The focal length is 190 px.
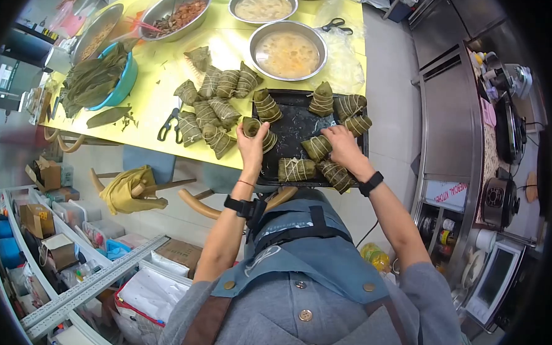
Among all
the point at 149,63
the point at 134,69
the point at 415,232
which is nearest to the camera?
the point at 415,232

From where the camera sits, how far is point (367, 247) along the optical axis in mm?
1292

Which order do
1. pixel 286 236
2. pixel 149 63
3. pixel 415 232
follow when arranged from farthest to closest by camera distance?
pixel 149 63
pixel 286 236
pixel 415 232

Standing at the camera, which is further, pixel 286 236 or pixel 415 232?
pixel 286 236

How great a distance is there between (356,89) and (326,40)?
20.5 centimetres

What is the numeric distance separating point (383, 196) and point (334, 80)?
0.385 m

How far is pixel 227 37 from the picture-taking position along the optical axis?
1.764ft

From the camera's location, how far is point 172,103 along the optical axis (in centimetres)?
54.1

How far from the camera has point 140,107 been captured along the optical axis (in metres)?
0.554

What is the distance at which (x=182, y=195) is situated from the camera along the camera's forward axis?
631 mm

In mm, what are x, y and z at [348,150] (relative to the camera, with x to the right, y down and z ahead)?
(162, -49, 399)

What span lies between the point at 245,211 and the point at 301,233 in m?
0.123

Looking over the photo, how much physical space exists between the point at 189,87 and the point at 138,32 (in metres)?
0.413

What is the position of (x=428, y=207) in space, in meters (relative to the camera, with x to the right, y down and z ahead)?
(1.136, 0.257, 1.054)

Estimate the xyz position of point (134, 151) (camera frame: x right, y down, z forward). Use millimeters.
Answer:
(-749, -114, 802)

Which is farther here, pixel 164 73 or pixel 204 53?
pixel 164 73

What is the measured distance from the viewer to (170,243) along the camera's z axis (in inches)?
49.69

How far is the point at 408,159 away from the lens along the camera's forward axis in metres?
1.339

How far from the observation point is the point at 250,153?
1.343 ft

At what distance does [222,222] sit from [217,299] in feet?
0.605

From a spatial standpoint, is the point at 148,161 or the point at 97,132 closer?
the point at 97,132

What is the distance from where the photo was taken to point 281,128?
1.835 feet

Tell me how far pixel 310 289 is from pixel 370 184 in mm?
247
